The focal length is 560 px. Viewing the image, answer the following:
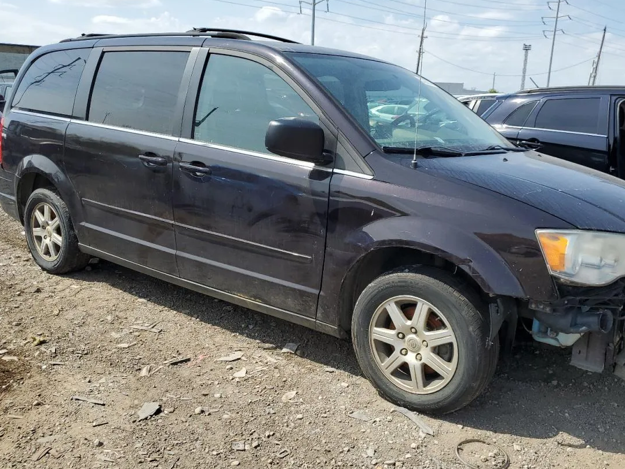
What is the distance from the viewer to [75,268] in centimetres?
484

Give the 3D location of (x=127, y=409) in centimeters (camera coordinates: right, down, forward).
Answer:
(-95, 90, 293)

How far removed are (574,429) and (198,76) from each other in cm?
301

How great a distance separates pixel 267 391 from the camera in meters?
3.14

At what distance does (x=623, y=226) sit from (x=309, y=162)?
162cm

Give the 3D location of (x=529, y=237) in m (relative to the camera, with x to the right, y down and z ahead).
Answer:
(0.99, 0.02, 2.52)

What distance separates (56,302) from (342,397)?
246 cm

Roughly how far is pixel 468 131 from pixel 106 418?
2.74 metres

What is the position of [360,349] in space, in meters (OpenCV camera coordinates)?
(0.26, 0.63, 3.05)

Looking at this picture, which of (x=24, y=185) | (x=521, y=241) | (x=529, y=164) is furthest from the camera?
(x=24, y=185)

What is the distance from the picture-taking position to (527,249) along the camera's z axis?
2.53 meters

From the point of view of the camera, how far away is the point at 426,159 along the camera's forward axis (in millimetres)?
3005

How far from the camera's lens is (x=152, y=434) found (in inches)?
107

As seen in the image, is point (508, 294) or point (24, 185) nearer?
point (508, 294)

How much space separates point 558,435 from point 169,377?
212cm

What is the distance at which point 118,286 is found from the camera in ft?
15.5

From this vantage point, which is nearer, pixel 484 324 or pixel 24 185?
pixel 484 324

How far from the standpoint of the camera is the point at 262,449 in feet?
8.58

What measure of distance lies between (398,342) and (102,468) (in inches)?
58.8

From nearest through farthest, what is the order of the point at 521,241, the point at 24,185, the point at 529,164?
the point at 521,241 → the point at 529,164 → the point at 24,185

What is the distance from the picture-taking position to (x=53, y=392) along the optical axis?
3.08 metres

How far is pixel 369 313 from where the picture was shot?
2970 mm

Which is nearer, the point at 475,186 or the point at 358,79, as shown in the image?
the point at 475,186
